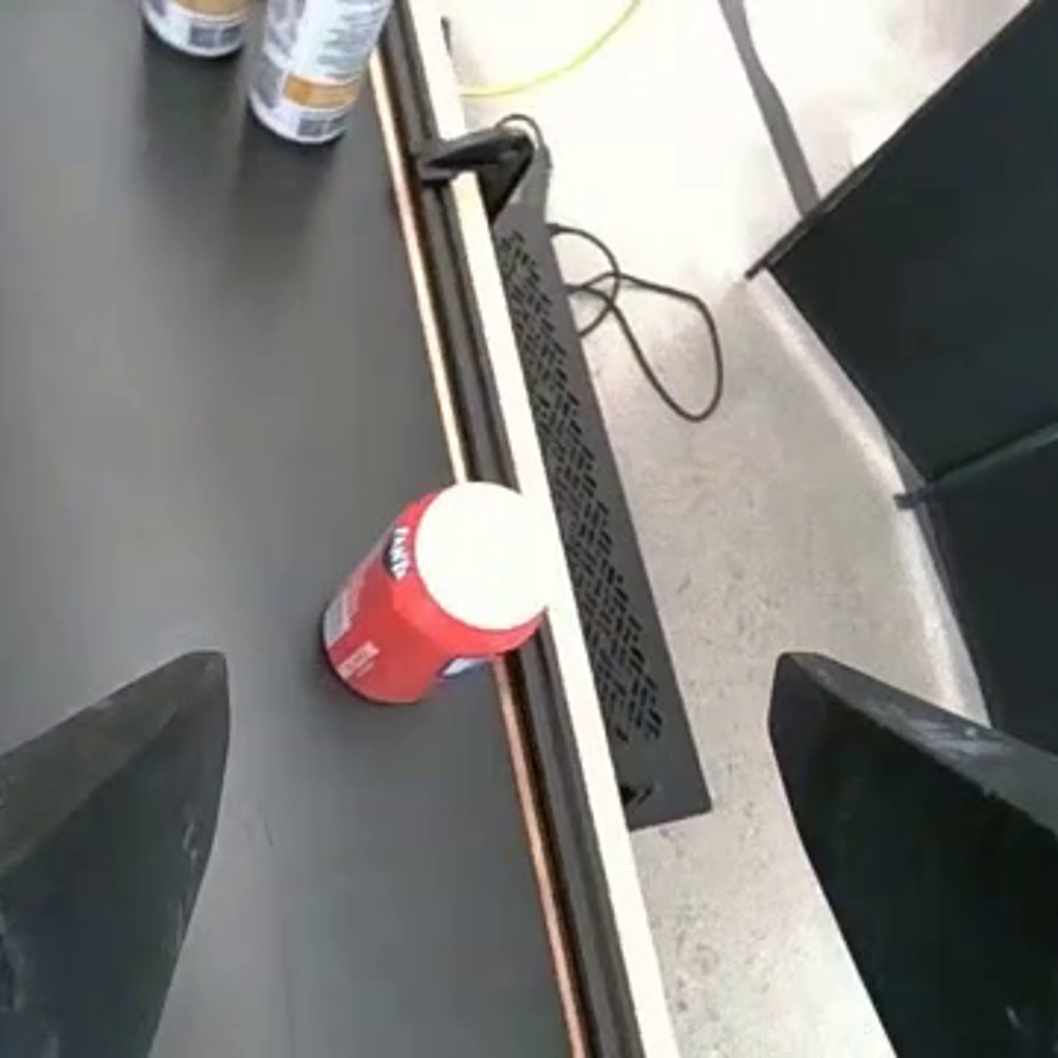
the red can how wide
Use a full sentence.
The real-world width of the red can is close to 60 millimeters.
